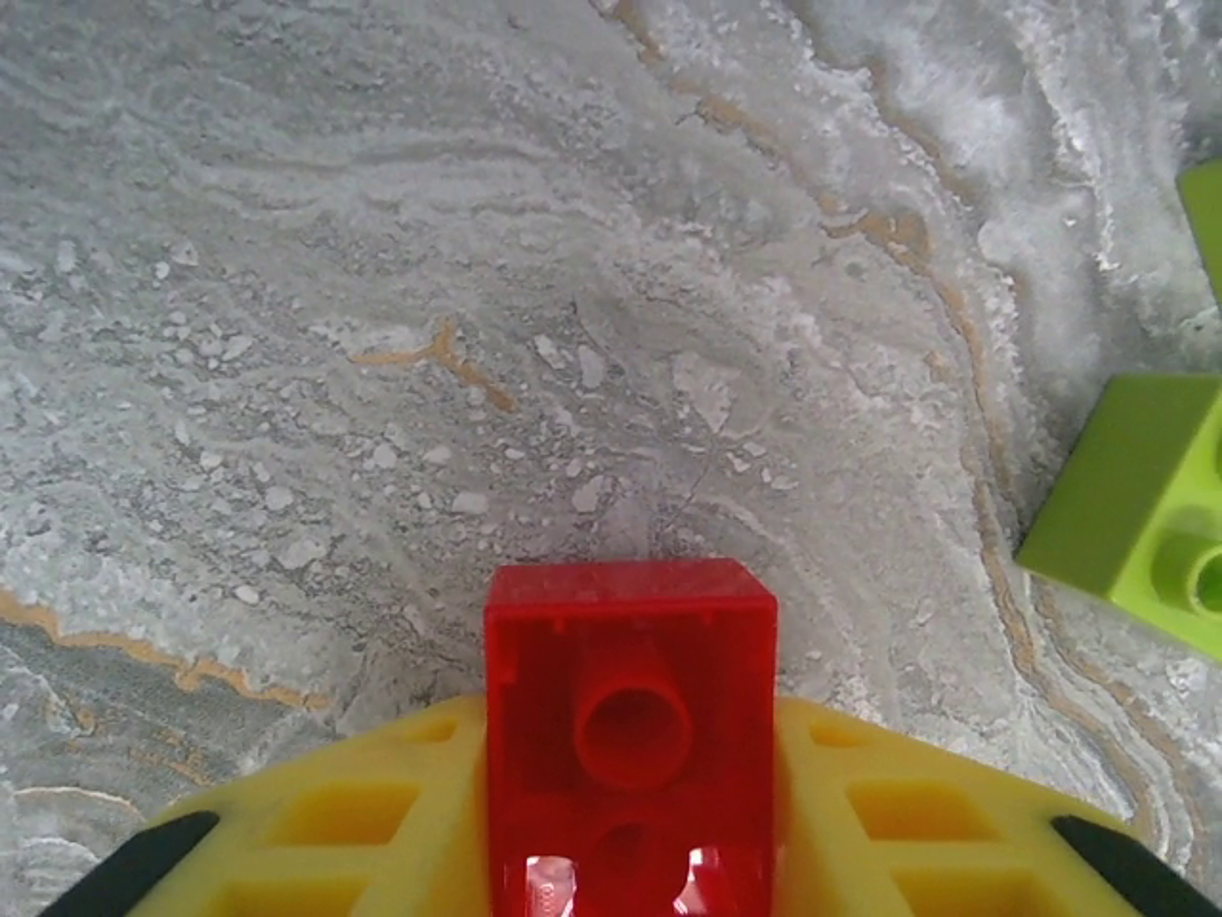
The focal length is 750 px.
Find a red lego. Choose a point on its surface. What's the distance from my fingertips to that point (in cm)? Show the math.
Where the fingertips would meet: at (630, 741), depth ≈ 9.3 cm
Red lego: at (631, 660), depth ≈ 8.1 cm
Ahead = object depth - fingertip depth = 8.1 - 9.3 = -1.2 cm
Right of the fingertips ≈ 0.0 cm
Down from the fingertips ≈ -1.3 cm
Total distance = sqrt(ahead^2 + right^2 + down^2) = sqrt((-1.2)^2 + 0.0^2 + (-1.3)^2) = 1.8 cm
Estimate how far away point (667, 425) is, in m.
0.10
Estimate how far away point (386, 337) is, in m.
0.10
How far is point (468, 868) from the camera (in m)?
0.07
